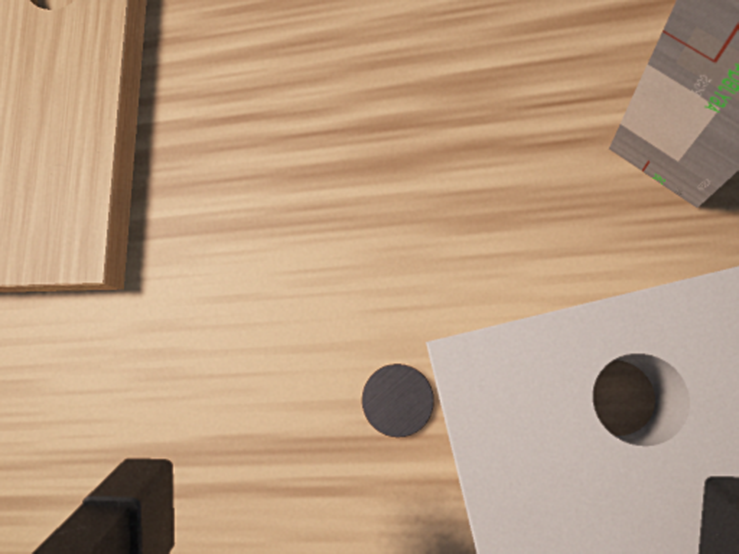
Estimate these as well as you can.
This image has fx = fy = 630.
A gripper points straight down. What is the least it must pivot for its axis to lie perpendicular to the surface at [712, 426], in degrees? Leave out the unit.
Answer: 0
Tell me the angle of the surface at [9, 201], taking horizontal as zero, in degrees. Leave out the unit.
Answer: 0
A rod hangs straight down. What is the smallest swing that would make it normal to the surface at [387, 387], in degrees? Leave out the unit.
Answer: 0
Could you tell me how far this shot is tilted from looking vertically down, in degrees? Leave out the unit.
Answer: 15
